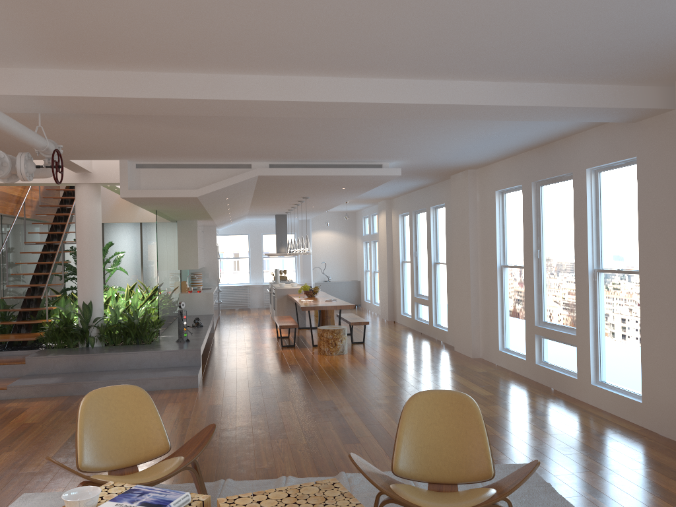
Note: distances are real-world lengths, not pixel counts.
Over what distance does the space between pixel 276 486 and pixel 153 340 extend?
5.01 meters

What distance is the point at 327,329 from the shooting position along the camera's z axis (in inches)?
350

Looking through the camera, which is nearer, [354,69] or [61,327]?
[354,69]

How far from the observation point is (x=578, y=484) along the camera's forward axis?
386 cm

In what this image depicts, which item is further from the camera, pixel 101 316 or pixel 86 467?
pixel 101 316

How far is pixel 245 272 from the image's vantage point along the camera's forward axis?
1701 cm

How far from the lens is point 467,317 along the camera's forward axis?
8.52 m

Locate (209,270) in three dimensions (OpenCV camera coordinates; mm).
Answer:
(-3117, 425, 14211)

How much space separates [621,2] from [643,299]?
2.88 m

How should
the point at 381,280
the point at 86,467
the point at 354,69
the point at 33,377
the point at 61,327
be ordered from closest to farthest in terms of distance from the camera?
the point at 86,467 < the point at 354,69 < the point at 33,377 < the point at 61,327 < the point at 381,280

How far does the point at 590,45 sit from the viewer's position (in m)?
3.59

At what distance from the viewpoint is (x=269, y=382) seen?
712 cm

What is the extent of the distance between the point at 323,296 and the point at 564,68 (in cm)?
804

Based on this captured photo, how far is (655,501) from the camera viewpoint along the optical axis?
11.7 feet

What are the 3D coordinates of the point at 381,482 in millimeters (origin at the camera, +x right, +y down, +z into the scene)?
(220, 1148, 2938)

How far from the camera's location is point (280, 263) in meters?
17.2

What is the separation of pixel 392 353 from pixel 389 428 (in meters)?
3.77

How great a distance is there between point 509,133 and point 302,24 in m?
3.28

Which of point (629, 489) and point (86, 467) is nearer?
point (86, 467)

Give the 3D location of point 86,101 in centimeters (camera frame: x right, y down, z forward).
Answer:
(-170, -103, 396)

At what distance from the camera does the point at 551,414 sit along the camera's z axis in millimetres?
5475

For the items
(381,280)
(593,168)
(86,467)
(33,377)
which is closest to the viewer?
(86,467)

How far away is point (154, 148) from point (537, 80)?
390 centimetres
